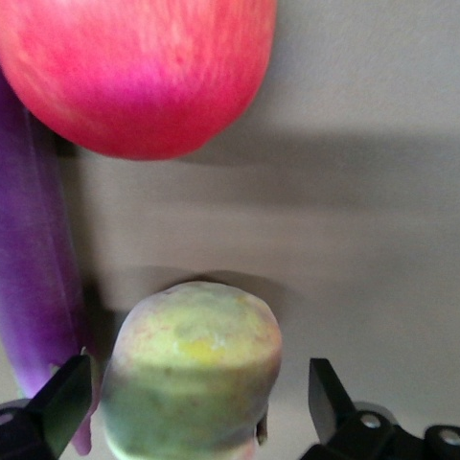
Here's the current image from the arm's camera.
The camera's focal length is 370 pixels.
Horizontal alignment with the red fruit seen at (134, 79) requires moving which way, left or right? left
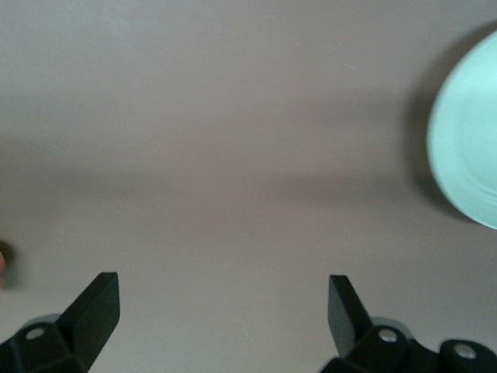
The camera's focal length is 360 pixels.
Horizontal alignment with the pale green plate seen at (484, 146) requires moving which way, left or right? right
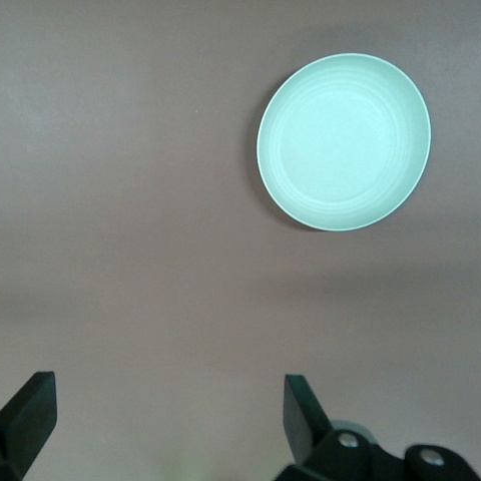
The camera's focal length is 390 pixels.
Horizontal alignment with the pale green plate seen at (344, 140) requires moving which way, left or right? right
